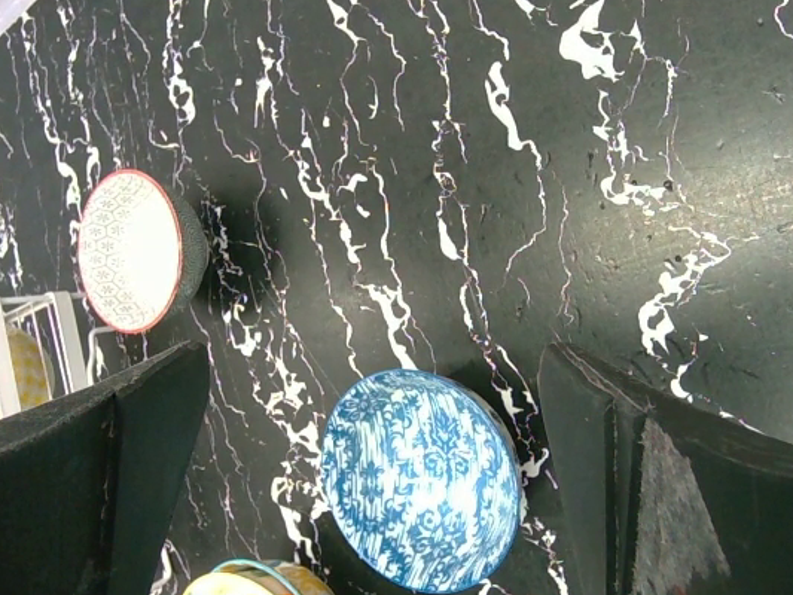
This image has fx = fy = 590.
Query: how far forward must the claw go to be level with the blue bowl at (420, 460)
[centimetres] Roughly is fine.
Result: 6 cm
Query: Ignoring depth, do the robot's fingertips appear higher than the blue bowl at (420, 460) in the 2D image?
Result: yes
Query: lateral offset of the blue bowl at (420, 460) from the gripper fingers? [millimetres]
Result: right by 18 mm
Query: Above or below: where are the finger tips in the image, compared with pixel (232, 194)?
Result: below
